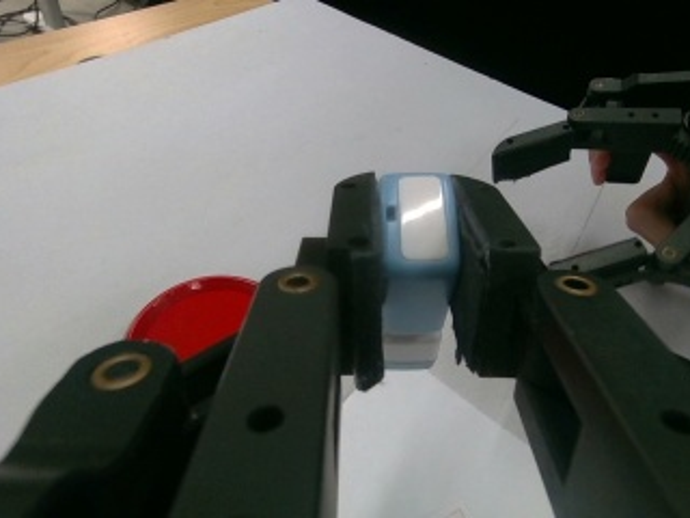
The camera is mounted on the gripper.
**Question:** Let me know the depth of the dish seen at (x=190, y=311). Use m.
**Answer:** 0.220 m

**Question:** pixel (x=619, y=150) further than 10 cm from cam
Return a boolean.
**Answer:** true

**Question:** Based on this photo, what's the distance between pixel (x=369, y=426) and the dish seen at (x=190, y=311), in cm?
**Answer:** 9.6 cm

